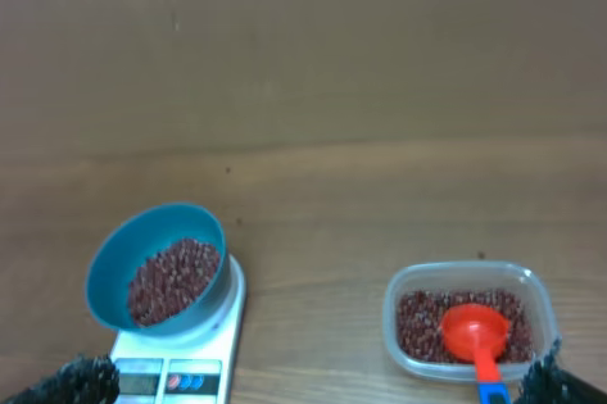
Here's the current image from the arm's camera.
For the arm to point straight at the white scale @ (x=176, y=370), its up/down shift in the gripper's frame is 0.276 meters down.
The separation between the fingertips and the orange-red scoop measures 0.366 meters.
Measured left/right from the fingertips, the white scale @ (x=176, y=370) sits 0.171 meters to the left.
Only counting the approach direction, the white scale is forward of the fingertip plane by 0.295 meters.
